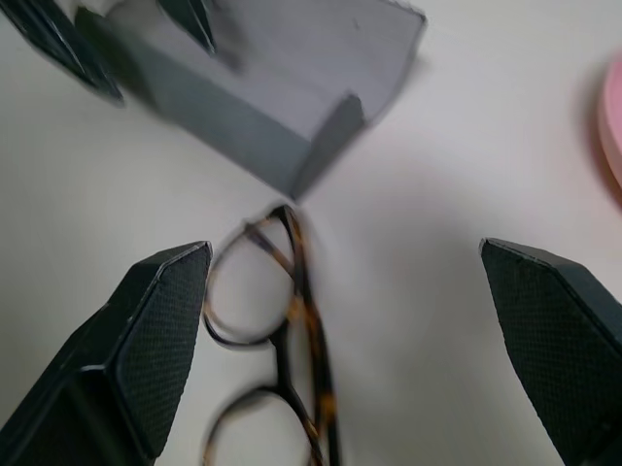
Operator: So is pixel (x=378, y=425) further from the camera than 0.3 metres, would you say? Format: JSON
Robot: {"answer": false}
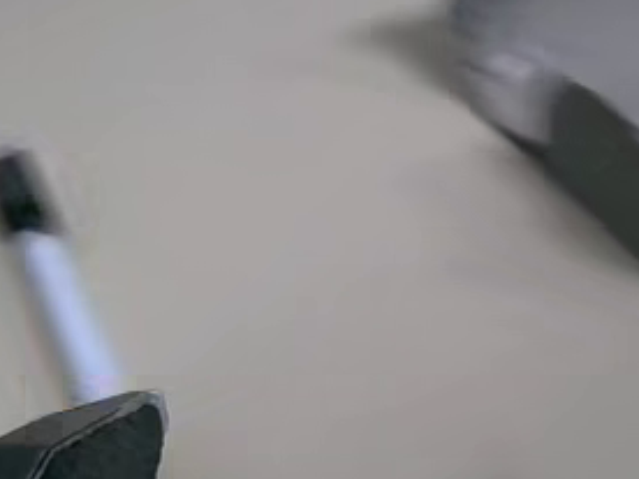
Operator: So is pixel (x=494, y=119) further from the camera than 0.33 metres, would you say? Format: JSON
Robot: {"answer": false}
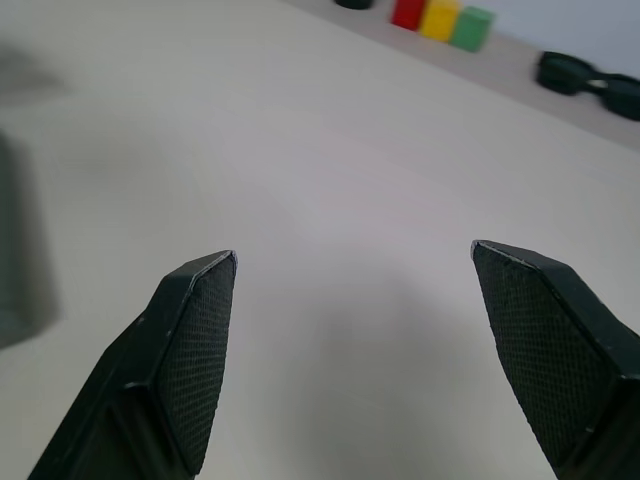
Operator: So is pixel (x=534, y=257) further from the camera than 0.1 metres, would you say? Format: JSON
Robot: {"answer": false}
